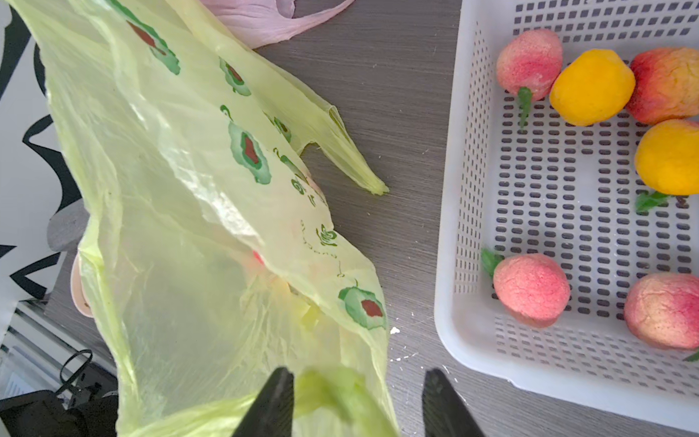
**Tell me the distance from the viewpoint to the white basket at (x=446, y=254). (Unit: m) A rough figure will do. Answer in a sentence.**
Looking through the camera, the white basket at (x=446, y=254) is about 0.28 m away.

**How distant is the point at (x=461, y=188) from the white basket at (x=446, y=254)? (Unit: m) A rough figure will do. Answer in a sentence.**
The real-world distance between the white basket at (x=446, y=254) and the point at (x=461, y=188) is approximately 0.06 m.

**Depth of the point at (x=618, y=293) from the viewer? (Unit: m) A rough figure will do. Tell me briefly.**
The point at (x=618, y=293) is at a depth of 0.32 m.

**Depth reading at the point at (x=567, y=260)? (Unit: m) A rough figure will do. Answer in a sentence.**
The estimated depth of the point at (x=567, y=260) from the camera is 0.33 m.

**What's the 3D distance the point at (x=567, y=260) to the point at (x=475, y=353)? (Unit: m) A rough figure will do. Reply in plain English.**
Straight-line distance, the point at (x=567, y=260) to the point at (x=475, y=353): 0.16 m.

